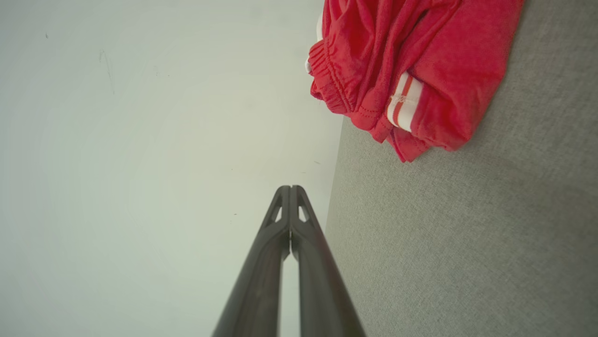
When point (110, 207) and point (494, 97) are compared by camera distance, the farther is point (110, 207).
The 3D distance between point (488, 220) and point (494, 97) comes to 0.067 m.
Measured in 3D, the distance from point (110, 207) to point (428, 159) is 0.810 m.
